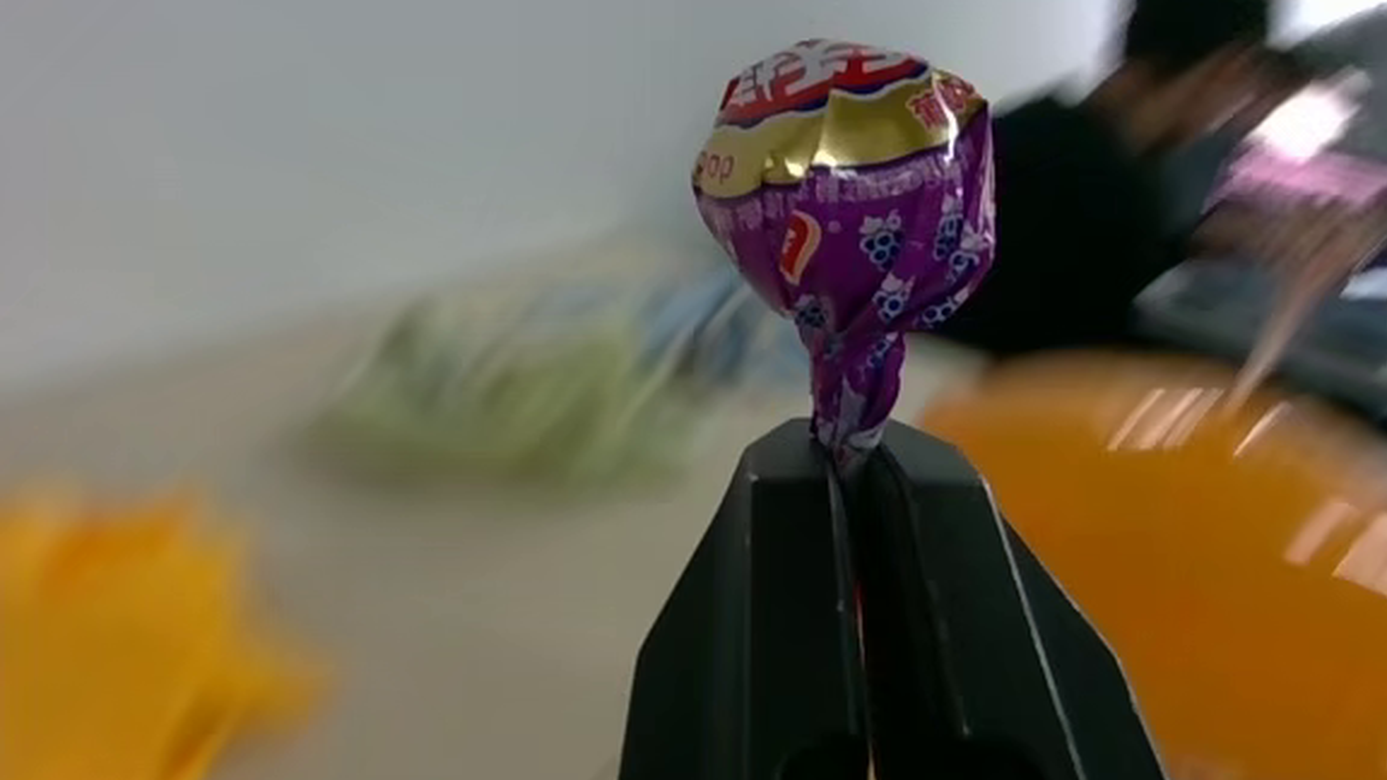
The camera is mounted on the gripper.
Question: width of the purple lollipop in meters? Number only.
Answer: 0.024

